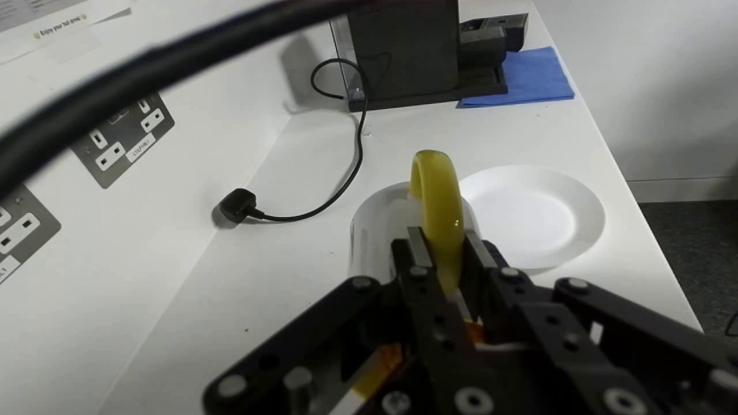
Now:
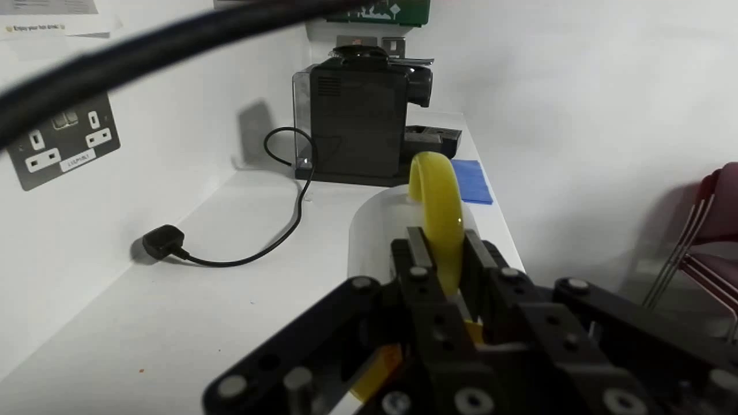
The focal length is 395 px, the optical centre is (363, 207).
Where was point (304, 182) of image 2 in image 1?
[360, 114]
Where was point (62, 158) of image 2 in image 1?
[126, 149]
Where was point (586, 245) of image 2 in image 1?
[695, 116]
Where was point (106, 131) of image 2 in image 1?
[157, 112]
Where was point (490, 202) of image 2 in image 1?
[571, 95]
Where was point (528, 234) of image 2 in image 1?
[619, 116]
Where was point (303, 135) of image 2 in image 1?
[349, 64]
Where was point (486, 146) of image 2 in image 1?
[559, 22]
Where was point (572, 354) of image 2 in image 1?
on the gripper
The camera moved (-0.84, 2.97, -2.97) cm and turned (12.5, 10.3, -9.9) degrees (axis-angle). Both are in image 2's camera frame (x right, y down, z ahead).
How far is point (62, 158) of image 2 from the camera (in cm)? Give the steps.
Same point in image 1: (126, 149)
Lens distortion: small
Without the rotation = (126, 149) rotated by (-12.5, -10.3, 9.9) degrees = (32, 182)
Shift in x = 32 - 62 = -30 px
Pixels from centre = 32 - 363 = -331 px
Depth = (focal length × move right - pixels from centre × move ahead) / shift = (395 × (-0.84) - (-331) × (-2.97)) / (-30) = (-331.8 - 983.07) / (-30) = -1314.87 / (-30) = 43.8 cm
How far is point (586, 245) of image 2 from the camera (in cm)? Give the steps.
Same point in image 1: (695, 116)
Lens distortion: small
Without the rotation = (695, 116) rotated by (-12.5, -10.3, 9.9) degrees = (588, 254)
Shift in y = 254 - 245 = 9 px, too small to triangulate
Depth by eye ≈ 160.7 cm
